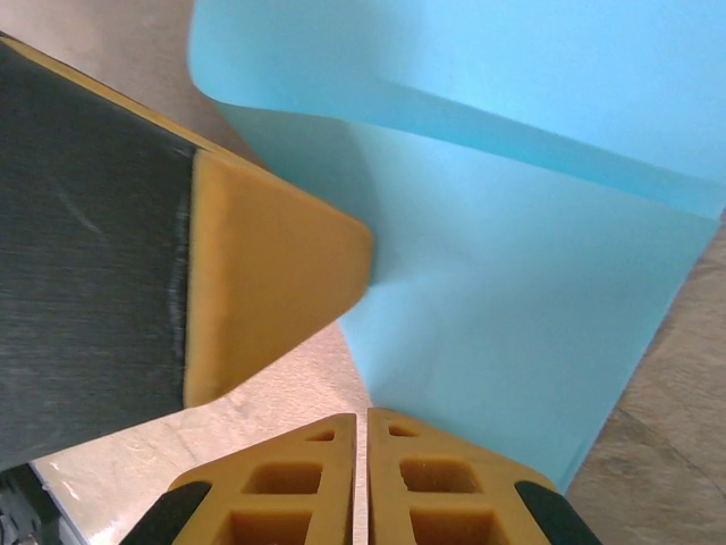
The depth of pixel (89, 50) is 13.4 cm.
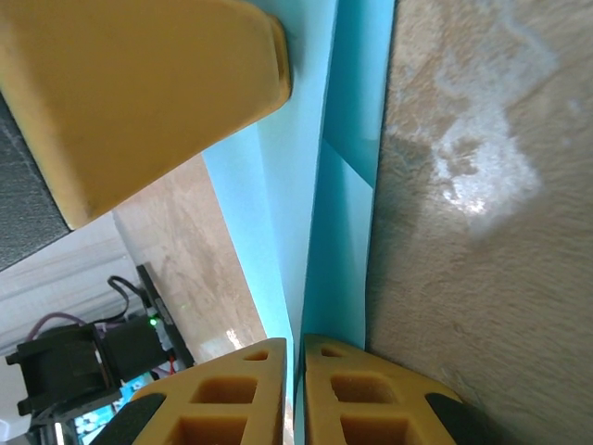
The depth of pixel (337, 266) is 7.5 cm.
